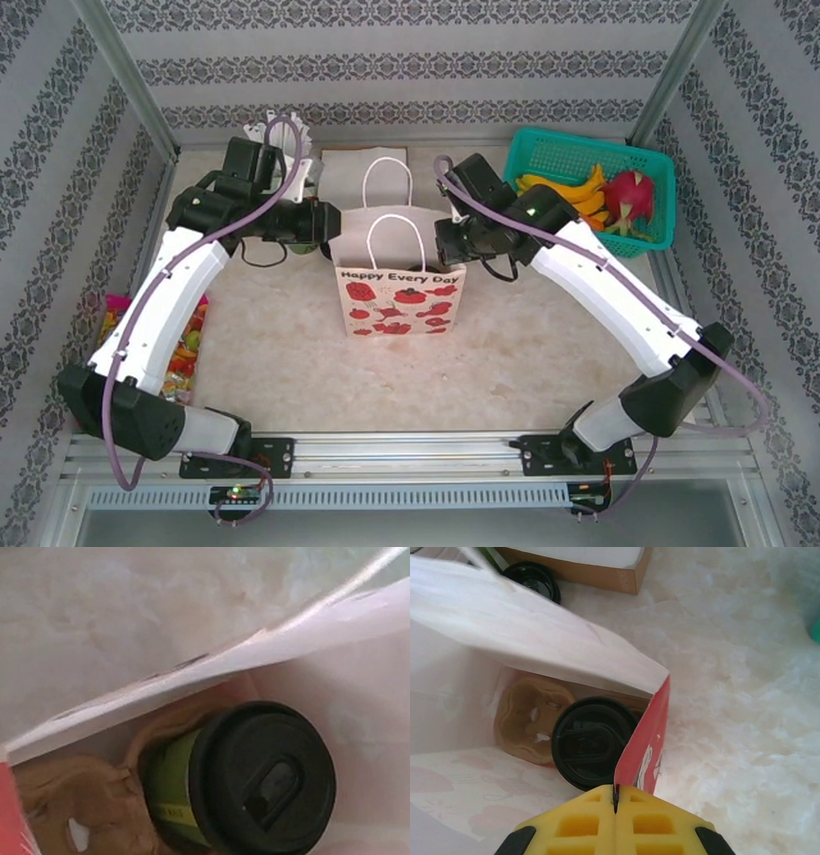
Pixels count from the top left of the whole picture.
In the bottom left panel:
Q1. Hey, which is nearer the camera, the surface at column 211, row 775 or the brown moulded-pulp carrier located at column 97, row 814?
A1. In the depth comparison of the surface at column 211, row 775 and the brown moulded-pulp carrier located at column 97, row 814, the closer one is the surface at column 211, row 775.

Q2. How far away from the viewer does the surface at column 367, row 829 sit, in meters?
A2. The surface at column 367, row 829 has a depth from the camera of 0.313 meters.

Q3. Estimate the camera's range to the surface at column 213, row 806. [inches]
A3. Along the camera's viewing axis, the surface at column 213, row 806 is 11.3 inches out.

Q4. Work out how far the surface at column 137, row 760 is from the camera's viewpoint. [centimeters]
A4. The depth of the surface at column 137, row 760 is 33.9 centimeters.

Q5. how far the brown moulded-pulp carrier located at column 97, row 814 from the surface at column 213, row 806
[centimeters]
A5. The straight-line distance between the brown moulded-pulp carrier located at column 97, row 814 and the surface at column 213, row 806 is 8.4 centimeters.

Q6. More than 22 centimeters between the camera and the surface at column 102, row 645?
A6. Yep

